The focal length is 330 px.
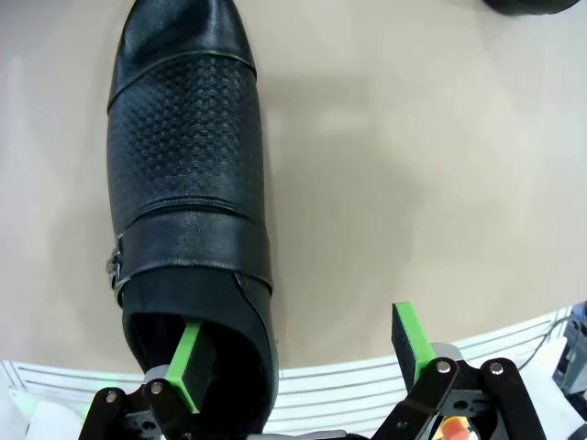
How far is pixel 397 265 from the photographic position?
0.228 m

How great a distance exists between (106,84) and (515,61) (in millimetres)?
284

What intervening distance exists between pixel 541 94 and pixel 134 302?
0.986 ft

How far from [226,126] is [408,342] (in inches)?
4.50

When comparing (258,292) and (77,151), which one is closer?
(258,292)

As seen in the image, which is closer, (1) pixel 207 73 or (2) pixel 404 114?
(1) pixel 207 73

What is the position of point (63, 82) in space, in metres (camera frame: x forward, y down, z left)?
(0.167, -0.094, 0.152)

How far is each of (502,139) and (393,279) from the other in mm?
132

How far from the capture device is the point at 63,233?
198mm

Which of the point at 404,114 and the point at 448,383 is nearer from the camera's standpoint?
the point at 448,383

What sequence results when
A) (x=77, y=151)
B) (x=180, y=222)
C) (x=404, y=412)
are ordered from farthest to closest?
(x=77, y=151) > (x=180, y=222) > (x=404, y=412)

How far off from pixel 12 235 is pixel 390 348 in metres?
0.319

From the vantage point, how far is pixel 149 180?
132 millimetres

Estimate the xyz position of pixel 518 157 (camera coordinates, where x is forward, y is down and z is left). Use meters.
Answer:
(0.212, -0.052, -0.170)

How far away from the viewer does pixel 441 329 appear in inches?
9.95

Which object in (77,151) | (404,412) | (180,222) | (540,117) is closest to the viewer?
(404,412)

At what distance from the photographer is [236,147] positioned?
0.141 m

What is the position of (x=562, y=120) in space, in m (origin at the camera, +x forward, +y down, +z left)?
(0.205, -0.088, -0.224)

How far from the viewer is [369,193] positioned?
0.690 feet

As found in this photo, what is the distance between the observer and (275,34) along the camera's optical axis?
17.5cm

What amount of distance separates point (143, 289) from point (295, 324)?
0.141m

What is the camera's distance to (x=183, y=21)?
13.7 cm

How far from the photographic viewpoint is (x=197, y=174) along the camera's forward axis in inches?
5.13
